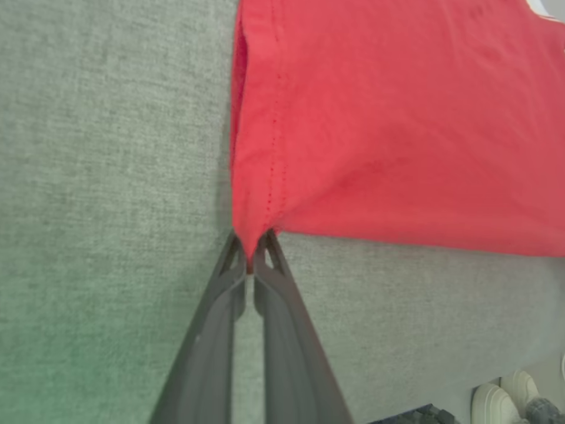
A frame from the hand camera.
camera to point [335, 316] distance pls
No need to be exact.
I'd estimate 5 in.

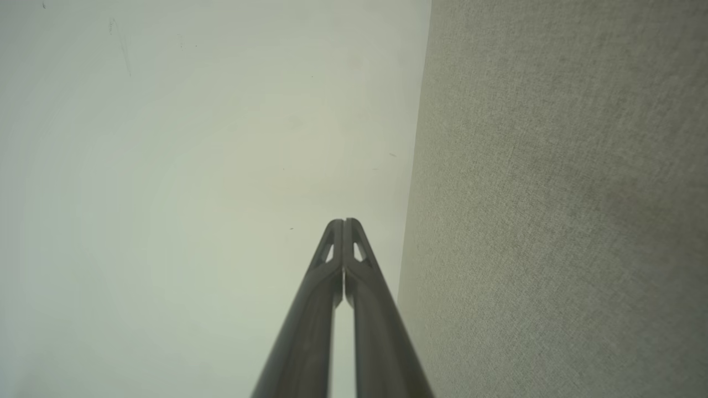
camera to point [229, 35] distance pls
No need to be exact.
I'd estimate 11 in.

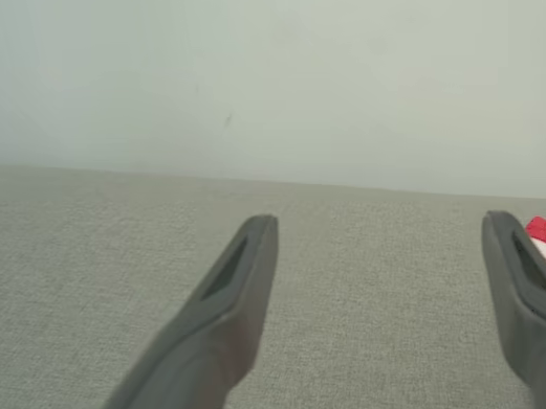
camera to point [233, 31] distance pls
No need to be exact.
I'd estimate 23 in.

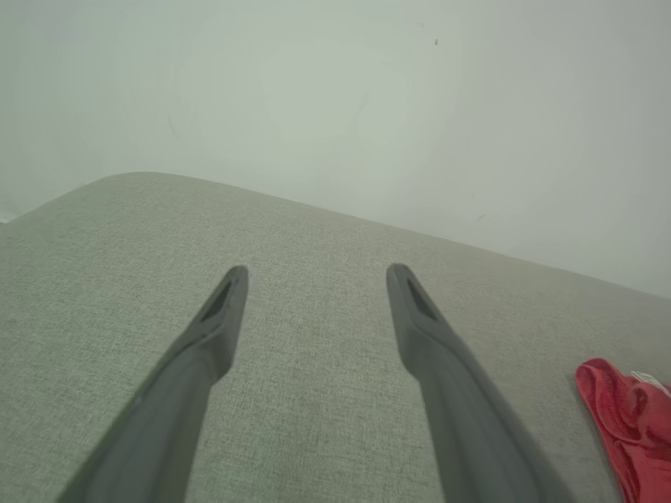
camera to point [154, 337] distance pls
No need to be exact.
I'd estimate 8 in.

